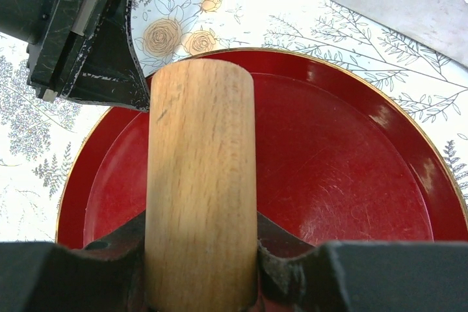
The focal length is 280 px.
### The red plate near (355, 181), left of the hand or right of it?
1. right
2. left
1

### how much further forward from the jaw tips to the red plate
1. 1.6 inches
2. 1.0 inches
1

### how far to the smooth wooden rolling pin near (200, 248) from the fingertips
1. 3.0 inches
2. 1.4 inches
3. 6.2 inches
4. 13.1 inches
1

